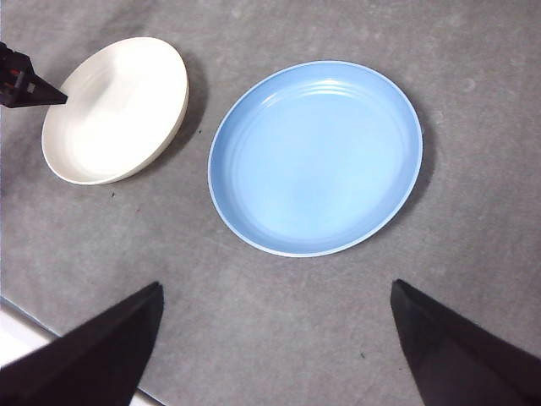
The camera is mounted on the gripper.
Q: Would a gripper entering from the left border of the photo reach the white plate @ (122,113) sooner than one entering from the right border?
A: Yes.
Q: Gust hitting the white plate @ (122,113) on its centre-facing side: would it move left or right in the photo?
A: Left.
